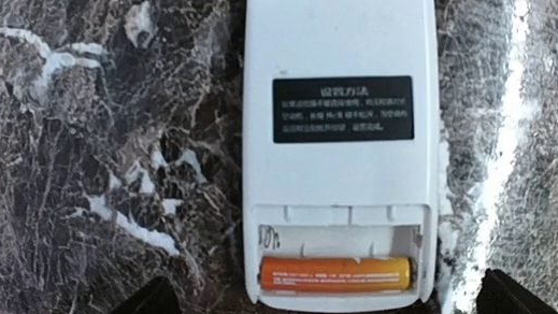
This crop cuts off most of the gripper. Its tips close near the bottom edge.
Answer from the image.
Query: If I wanted my jaws lined up with the orange battery seen at (304, 274), how far would I slide sideways?
Result: My estimate is 0.7 centimetres to the left.
Query: Along the line the hand is pointing, how far ahead of the fingertips does the orange battery seen at (304, 274) lie?
Result: Estimated 0.6 centimetres.
